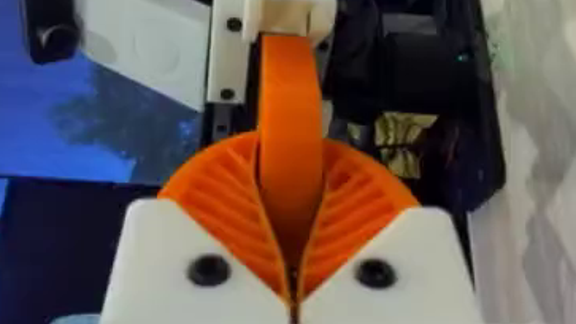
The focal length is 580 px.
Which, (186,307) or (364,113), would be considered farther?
(364,113)

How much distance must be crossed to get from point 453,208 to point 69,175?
2.143m

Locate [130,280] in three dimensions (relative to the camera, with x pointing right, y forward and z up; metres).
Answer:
(-0.031, 0.115, -0.023)

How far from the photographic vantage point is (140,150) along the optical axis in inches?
94.82

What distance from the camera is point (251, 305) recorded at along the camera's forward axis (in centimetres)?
11.1

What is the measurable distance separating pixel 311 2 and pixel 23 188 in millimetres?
1891

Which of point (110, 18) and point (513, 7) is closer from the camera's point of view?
point (110, 18)

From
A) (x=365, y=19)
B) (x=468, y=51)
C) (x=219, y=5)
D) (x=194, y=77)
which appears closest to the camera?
(x=219, y=5)

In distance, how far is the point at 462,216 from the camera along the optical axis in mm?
453

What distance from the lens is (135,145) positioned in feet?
7.909

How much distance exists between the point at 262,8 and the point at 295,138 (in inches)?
3.91

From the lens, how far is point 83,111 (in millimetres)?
2404

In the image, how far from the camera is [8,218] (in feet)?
6.106

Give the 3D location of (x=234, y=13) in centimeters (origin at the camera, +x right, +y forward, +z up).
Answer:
(-2.5, 26.8, 7.0)

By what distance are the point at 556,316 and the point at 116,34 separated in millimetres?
288

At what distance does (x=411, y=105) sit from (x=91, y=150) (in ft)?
7.048

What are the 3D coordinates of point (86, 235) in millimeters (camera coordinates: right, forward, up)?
(-647, 1879, -235)

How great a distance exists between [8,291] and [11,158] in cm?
71.9

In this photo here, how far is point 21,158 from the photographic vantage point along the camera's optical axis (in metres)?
2.337

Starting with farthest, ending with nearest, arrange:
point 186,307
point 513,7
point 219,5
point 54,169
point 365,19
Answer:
point 54,169 > point 513,7 > point 365,19 > point 219,5 > point 186,307

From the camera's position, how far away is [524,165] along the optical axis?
367 mm

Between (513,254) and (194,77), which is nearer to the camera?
(194,77)

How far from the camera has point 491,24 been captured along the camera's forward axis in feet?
1.395
